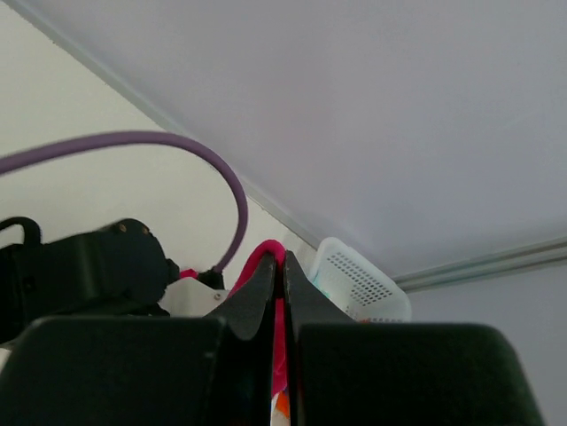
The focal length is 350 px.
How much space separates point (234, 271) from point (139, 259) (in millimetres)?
416

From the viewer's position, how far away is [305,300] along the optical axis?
89 millimetres

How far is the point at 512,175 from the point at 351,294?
38.9 centimetres

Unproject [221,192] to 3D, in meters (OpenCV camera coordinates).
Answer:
(-0.121, -0.039, 0.660)

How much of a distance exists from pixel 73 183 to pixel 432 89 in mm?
522

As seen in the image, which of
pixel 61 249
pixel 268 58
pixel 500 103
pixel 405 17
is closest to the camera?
pixel 61 249

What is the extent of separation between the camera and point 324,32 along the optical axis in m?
0.434

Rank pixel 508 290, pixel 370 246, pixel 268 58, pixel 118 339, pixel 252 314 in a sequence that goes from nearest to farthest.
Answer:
pixel 118 339 → pixel 252 314 → pixel 268 58 → pixel 508 290 → pixel 370 246

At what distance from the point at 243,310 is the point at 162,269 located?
0.163m

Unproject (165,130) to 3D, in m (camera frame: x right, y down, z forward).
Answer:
(-0.226, -0.154, 0.653)

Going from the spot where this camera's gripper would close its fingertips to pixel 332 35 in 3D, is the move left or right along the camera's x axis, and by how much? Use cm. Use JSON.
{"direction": "right", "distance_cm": 6.3}

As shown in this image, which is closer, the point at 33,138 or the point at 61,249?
the point at 61,249

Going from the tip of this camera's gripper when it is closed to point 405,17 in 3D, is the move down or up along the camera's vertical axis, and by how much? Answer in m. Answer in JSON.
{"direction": "up", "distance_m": 0.240}

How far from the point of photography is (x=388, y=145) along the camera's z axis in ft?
1.733

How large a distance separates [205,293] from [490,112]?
1.338 feet

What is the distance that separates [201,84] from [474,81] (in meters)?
0.398

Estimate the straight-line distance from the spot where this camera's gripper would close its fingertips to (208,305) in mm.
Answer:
151

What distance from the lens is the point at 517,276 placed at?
1.924ft

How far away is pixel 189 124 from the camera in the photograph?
2.119 ft

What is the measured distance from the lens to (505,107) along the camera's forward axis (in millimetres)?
424

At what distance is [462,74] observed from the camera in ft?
1.359

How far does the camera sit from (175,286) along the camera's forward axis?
282mm

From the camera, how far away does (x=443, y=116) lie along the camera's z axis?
0.462 metres

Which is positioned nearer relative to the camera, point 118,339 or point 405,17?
point 118,339

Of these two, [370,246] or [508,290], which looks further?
[370,246]

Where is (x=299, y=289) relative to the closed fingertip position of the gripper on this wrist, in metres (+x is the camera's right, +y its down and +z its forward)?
(0.007, 0.004, -0.052)

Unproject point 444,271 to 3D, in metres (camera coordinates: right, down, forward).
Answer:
(0.317, 0.116, 0.686)
